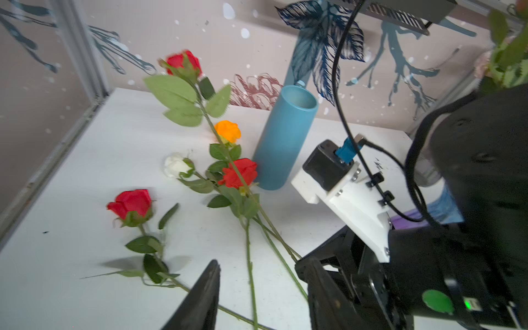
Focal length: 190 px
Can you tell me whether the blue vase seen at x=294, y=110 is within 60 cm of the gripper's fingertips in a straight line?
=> yep
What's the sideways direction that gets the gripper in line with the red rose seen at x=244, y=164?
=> left
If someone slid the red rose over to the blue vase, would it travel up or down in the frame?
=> up
